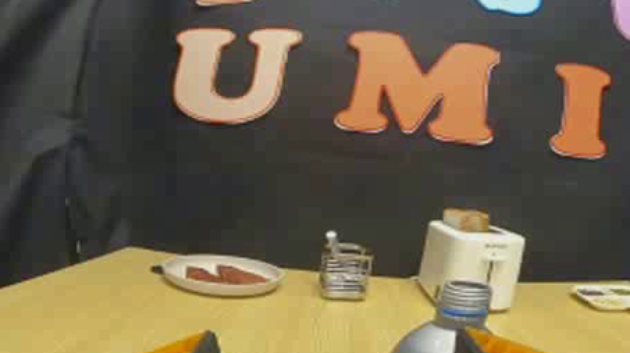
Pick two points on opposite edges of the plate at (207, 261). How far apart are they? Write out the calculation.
Real size: about 19.8 cm
Edge pixels: (161, 269), (280, 282)
Apparent size = sqrt((280 - 161)^2 + (282 - 269)^2) = 120 px
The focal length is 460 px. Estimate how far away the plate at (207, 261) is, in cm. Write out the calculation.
Distance from the camera = focal length * real size / apparent size = 460 * 19.8 / 120 = 75.9 cm
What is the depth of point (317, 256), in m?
0.851
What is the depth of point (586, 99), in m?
0.806
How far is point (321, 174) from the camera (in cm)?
85.5
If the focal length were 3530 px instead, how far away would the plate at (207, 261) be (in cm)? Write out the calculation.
Distance from the camera = focal length * real size / apparent size = 3530 * 19.8 / 120 = 582.5 cm
